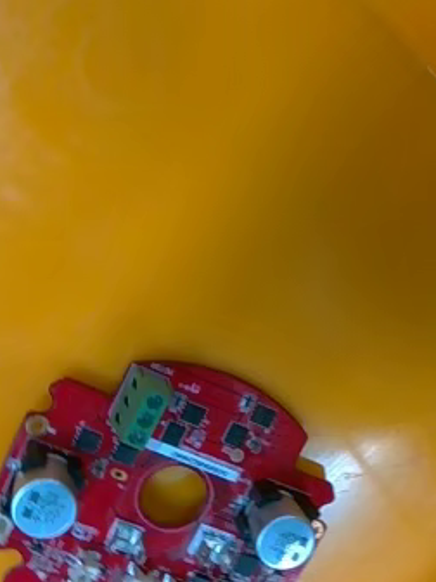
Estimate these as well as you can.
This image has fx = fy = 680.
camera depth of the surface at column 215, row 560 (cm) = 20
est. distance the surface at column 256, row 523 to the surface at column 403, row 534 (cm) = 6
the surface at column 151, row 501 depth estimate (cm) = 19
distance camera to the surface at column 199, row 77 (cm) = 15
lens-to-surface at column 12, row 252 distance (cm) = 16
Distance (the surface at column 352, row 446, the surface at column 199, row 77) (cm) = 11
